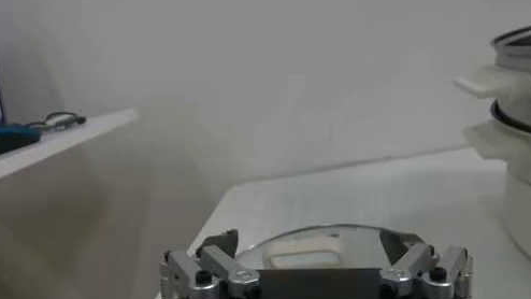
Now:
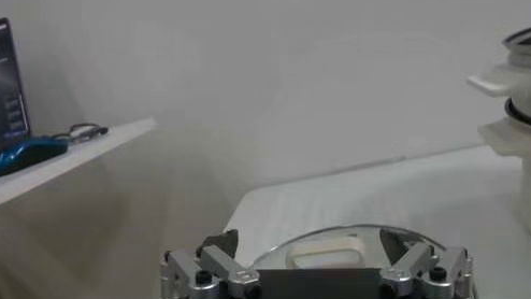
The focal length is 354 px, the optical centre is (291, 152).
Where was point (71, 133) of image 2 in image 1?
[47, 122]
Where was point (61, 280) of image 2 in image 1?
[37, 273]
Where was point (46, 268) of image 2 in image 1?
[21, 260]
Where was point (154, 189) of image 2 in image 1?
[135, 182]
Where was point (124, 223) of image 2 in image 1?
[103, 216]
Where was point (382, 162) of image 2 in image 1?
[367, 161]
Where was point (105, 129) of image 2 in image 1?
[83, 119]
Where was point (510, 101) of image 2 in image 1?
[496, 103]
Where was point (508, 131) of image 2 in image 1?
[493, 134]
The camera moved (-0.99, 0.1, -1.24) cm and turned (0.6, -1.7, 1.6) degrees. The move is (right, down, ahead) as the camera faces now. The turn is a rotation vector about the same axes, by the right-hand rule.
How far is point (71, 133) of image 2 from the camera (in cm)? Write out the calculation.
Match in image 1: (47, 122)
Lens distortion: small
Without the rotation = (47, 122) rotated by (-0.6, 1.7, -1.6) degrees = (62, 133)
Disparity in x = 62 - 71 = -9 px, too small to triangulate
Estimated depth: about 60.9 cm
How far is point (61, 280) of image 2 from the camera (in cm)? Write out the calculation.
Match in image 1: (37, 273)
Lens distortion: small
Without the rotation = (37, 273) rotated by (-0.6, 1.7, -1.6) degrees = (55, 281)
Disparity in x = 55 - 61 = -6 px, too small to triangulate
Estimated depth: about 96.2 cm
